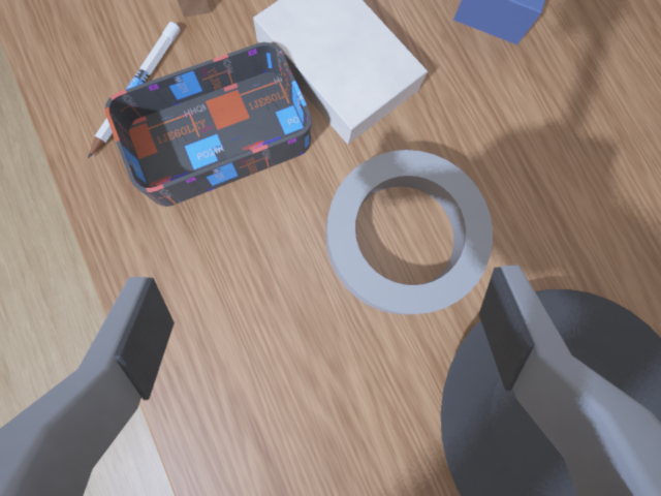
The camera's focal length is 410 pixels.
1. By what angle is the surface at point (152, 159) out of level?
Approx. 0 deg
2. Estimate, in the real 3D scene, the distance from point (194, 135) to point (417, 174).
Approx. 16.5 centimeters
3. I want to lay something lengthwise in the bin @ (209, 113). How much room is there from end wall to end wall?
Approx. 11.9 centimeters
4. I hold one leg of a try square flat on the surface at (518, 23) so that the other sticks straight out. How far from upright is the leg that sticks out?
Approx. 90 deg
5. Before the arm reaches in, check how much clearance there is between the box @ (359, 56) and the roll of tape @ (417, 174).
Approx. 2.4 centimeters
